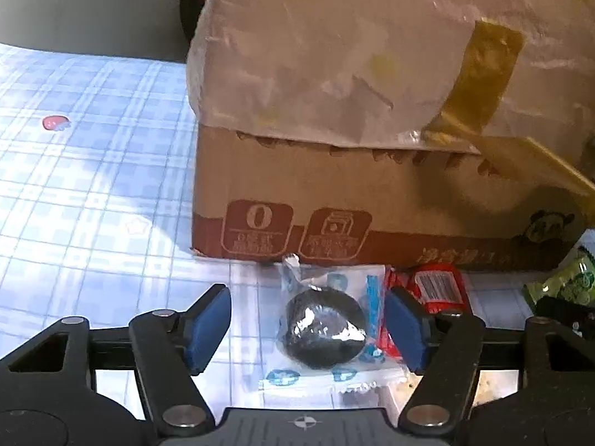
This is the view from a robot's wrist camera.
Question: If the green snack packet located at 581,282 shifted slightly left in the frame, would the horizontal distance between the green snack packet located at 581,282 and the dark round snack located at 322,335 shrink?
Answer: Yes.

Question: If a robot used the dark round snack's position as its estimate of where the green snack packet located at 581,282 is, which way would that estimate be off in the image, right or left?
Answer: Left.

